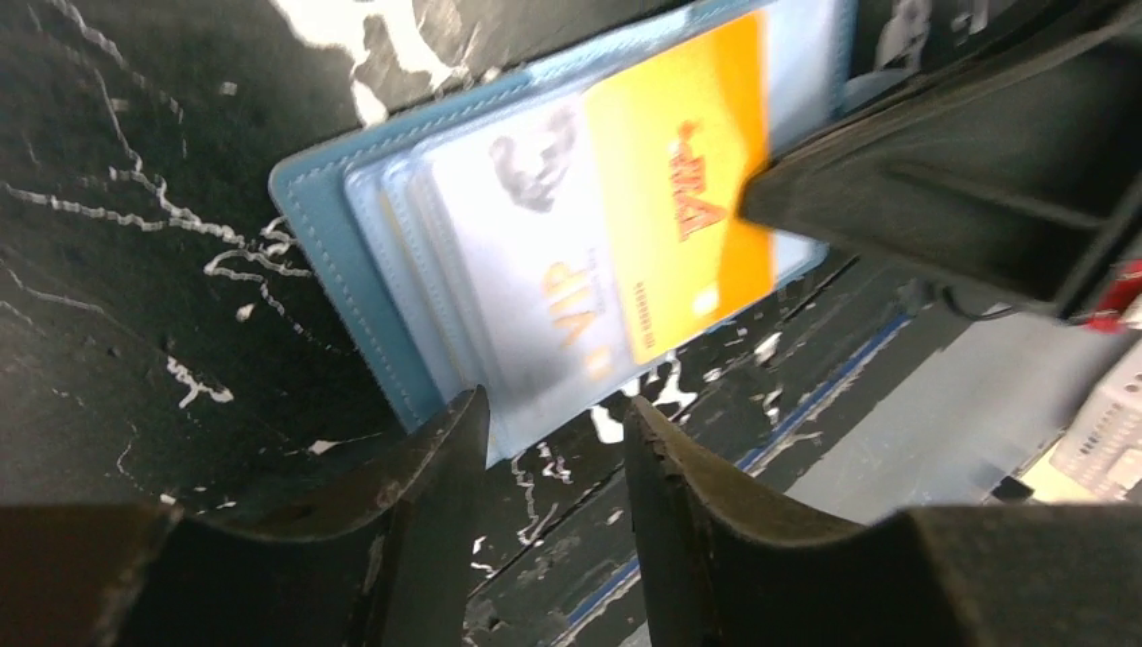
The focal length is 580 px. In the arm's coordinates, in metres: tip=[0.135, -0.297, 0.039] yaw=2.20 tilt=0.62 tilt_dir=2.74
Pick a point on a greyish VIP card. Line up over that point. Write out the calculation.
Greyish VIP card: at (539, 283)
Spot straight below the gripper: (529, 375)
Offset right in the image ≈ 0.004 m
Offset up in the image ≈ 0.027 m
Image right, in the arm's axes = (cos(yaw), sin(yaw)) = (cos(2.20), sin(2.20)) = (-0.589, 0.808)
Image up, in the arm's axes = (-sin(yaw), cos(yaw)) = (-0.808, -0.589)
Move = offset right × image right + offset up × image up = 0.004 × (-0.589, 0.808) + 0.027 × (-0.808, -0.589) = (-0.024, -0.013) m
Goal = tip + move = (0.135, -0.297) + (-0.024, -0.013) = (0.111, -0.310) m
Distance to move = √((-0.024)² + (-0.013)²) = 0.027 m
Already lined up (within 0.02 m)? 0.027 ≥ 0.02, so no
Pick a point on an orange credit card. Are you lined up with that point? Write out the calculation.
Orange credit card: at (674, 189)
Spot straight below the gripper: (529, 375)
Offset right in the image ≈ 0.043 m
Offset up in the image ≈ 0.044 m
Image right, in the arm's axes = (cos(yaw), sin(yaw)) = (cos(2.20), sin(2.20)) = (-0.589, 0.808)
Image up, in the arm's axes = (-sin(yaw), cos(yaw)) = (-0.808, -0.589)
Move = offset right × image right + offset up × image up = 0.043 × (-0.589, 0.808) + 0.044 × (-0.808, -0.589) = (-0.061, 0.009) m
Goal = tip + move = (0.135, -0.297) + (-0.061, 0.009) = (0.074, -0.288) m
Distance to move = √((-0.061)² + 0.009²) = 0.062 m
Lined up (within 0.02 m)? 0.062 ≥ 0.02, so no
